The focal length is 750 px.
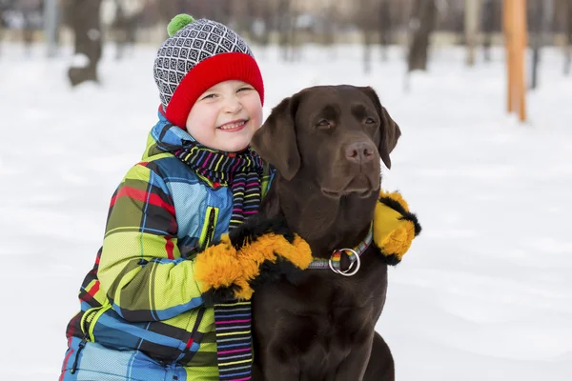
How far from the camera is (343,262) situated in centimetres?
229

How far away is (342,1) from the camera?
2189 cm

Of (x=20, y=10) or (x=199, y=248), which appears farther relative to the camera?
(x=20, y=10)

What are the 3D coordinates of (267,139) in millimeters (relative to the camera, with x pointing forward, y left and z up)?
(2246, 56, 154)

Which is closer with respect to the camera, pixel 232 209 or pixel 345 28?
pixel 232 209

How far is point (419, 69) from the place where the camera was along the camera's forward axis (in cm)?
1504

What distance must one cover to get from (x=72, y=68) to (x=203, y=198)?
11.0 m

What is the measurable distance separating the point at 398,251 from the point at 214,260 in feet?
1.96

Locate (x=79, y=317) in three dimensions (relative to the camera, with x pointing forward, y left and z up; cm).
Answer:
(246, 68, -42)

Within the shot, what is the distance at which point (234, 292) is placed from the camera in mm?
2188

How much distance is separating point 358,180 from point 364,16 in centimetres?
1824

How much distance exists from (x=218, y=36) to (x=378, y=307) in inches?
40.9

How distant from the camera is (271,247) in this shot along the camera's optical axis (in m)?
2.19

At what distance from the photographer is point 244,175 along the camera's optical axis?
2.53 meters

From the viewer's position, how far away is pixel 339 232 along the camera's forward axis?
233cm

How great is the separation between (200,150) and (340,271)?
602mm

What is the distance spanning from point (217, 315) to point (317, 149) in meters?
0.60

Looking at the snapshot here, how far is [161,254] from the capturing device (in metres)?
2.32

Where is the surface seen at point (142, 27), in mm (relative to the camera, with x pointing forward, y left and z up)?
(23609, 4541, 5175)

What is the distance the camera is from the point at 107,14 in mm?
22172

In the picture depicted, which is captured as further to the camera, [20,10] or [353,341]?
[20,10]
